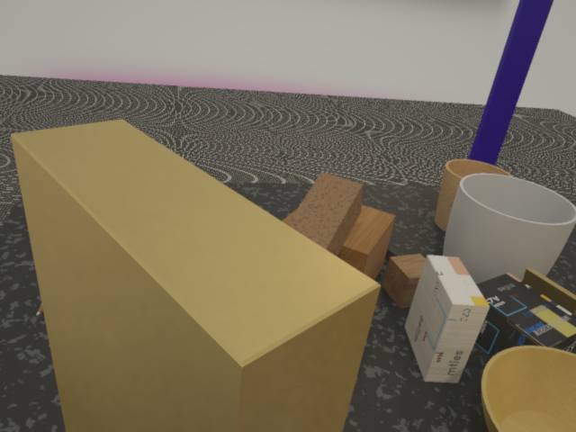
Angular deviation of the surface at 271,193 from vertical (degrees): 90
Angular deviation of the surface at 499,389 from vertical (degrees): 28
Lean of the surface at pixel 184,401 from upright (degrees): 0
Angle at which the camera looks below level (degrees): 29
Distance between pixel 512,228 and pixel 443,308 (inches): 6.4
